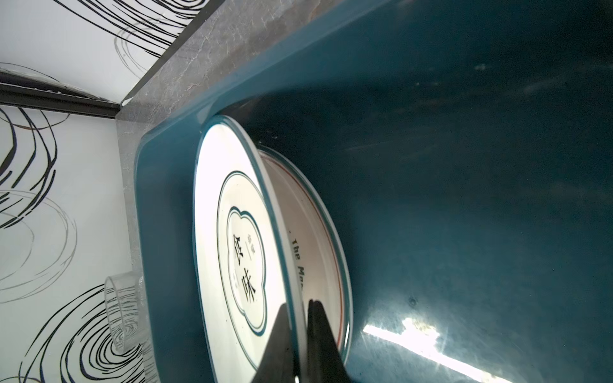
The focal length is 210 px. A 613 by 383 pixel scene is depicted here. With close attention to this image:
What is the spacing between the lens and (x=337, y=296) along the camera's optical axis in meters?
0.124

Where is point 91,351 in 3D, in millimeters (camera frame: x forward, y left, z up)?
(504, 492, -358)

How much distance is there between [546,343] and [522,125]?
91 mm

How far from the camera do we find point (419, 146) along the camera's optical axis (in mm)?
118

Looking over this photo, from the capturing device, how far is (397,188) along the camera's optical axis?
5.03 inches

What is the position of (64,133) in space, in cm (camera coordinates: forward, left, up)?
(48.2, 53.2, 12.1)

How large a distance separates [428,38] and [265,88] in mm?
71

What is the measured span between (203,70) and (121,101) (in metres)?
0.437

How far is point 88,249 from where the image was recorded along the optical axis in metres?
0.507

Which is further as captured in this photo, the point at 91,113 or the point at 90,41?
the point at 91,113

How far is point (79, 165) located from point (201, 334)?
1.692 feet

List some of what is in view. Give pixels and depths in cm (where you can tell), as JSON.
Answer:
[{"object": "red-lined lettered plate", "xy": [318, 232]}, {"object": "tilted white plate", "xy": [238, 232], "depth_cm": 16.8}, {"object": "teal plastic bin", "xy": [465, 166], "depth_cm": 10.7}, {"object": "clear tumbler", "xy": [122, 311]}]

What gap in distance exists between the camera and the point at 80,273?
49.4 cm

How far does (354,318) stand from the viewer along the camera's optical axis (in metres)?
0.152

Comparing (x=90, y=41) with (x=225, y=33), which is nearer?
(x=225, y=33)

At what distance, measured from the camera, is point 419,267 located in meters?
0.124

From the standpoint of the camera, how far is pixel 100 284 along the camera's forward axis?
51.9 cm
